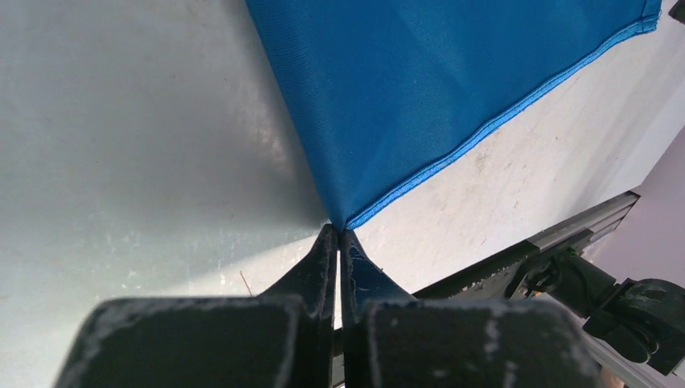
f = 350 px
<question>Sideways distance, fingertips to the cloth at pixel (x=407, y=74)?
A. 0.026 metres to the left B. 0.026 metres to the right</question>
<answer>B. 0.026 metres to the right</answer>
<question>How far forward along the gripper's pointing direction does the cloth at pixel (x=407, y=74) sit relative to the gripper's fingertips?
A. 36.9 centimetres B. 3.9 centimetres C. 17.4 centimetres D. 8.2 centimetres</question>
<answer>B. 3.9 centimetres</answer>
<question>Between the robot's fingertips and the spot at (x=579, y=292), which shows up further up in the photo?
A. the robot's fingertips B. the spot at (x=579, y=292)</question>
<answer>A. the robot's fingertips</answer>
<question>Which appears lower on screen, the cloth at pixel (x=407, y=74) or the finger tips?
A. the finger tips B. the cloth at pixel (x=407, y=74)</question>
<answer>A. the finger tips</answer>
